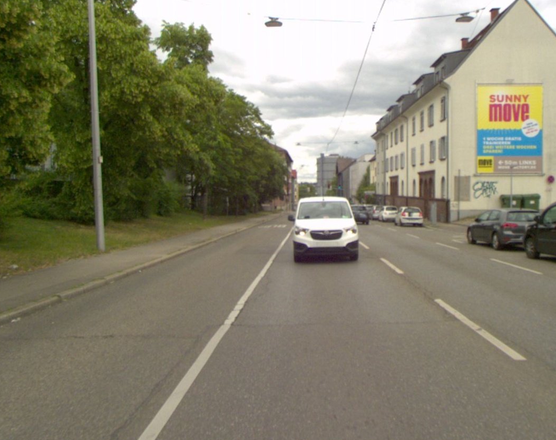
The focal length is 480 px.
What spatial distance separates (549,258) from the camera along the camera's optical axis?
43.0 feet

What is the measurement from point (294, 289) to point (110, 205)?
17965 millimetres

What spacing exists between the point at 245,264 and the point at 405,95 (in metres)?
44.6

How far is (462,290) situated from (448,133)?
2991 cm

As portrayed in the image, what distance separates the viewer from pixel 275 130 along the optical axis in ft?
136

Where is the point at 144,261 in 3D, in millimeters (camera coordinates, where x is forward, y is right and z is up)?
(13960, -3702, -1174)

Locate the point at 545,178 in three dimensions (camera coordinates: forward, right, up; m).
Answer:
(34.32, 19.99, 3.06)

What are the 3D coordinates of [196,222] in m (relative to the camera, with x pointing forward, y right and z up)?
(32.40, -5.26, -0.15)

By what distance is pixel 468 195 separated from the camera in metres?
34.9

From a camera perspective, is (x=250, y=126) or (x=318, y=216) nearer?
(x=318, y=216)

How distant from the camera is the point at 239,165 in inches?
1581

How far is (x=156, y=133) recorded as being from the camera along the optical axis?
18.3 meters

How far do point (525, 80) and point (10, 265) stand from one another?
3492 cm

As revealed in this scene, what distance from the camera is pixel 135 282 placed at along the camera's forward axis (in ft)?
36.6

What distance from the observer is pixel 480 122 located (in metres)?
34.3

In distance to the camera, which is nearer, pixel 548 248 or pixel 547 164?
pixel 548 248

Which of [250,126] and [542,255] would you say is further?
[250,126]

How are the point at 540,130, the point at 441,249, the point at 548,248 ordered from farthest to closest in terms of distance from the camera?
the point at 540,130 > the point at 441,249 > the point at 548,248

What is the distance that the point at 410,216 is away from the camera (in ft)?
111

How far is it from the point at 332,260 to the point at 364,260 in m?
0.86

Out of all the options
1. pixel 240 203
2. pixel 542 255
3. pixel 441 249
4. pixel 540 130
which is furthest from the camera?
pixel 240 203

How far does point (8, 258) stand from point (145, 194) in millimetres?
16337

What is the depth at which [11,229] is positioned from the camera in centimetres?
1421
